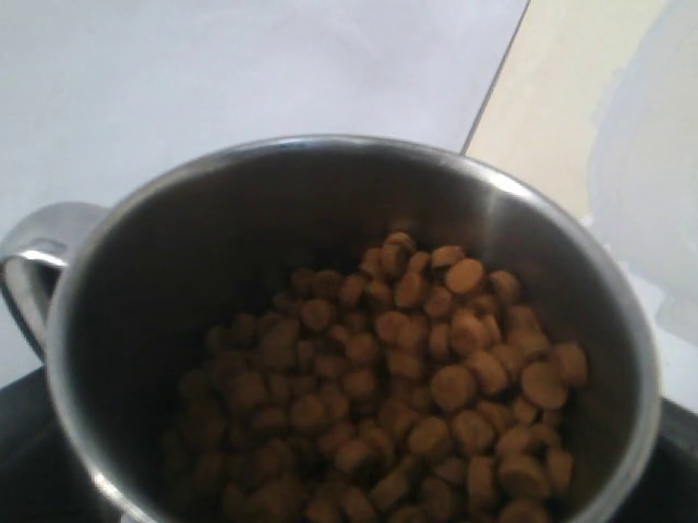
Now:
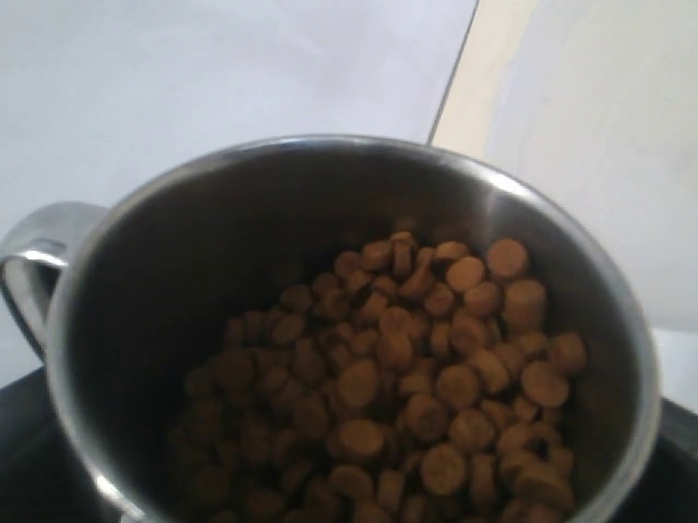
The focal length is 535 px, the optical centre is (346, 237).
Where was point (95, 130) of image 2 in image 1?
[148, 121]
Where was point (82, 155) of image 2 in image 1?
[133, 145]
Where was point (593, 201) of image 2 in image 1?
[636, 220]
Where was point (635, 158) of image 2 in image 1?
[681, 181]
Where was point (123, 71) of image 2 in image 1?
[181, 65]
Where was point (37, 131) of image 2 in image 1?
[93, 118]
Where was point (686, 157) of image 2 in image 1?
out of view
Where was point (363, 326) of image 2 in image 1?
moved
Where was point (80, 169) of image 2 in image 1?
[130, 159]
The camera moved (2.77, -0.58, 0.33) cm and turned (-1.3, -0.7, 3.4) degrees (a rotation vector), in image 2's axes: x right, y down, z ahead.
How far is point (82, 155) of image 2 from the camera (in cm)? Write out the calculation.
Match in image 1: (133, 145)
Lens distortion: small
Without the rotation = (133, 145) rotated by (1.3, 0.7, -3.4) degrees = (134, 146)
Shift in x = 134 - 82 = 52 px
Pixels from centre = 134 - 346 = -212 px
Depth = (focal length * move right - pixels from centre * move ahead) / shift = (535 * 2.77 - (-212) * 0.33) / 52 = (1481.95 - (-69.96)) / 52 = 1551.91 / 52 = 29.8 cm
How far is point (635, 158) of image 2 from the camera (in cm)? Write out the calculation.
Match in image 1: (681, 181)
Lens distortion: small
Without the rotation = (681, 181) rotated by (1.3, 0.7, -3.4) degrees = (687, 148)
Shift in x = 687 - 635 = 52 px
Pixels from centre = 687 - 346 = 341 px
Depth = (focal length * move right - pixels from centre * move ahead) / shift = (535 * 2.77 - 341 * 0.33) / 52 = (1481.95 - 112.53) / 52 = 1369.42 / 52 = 26.3 cm
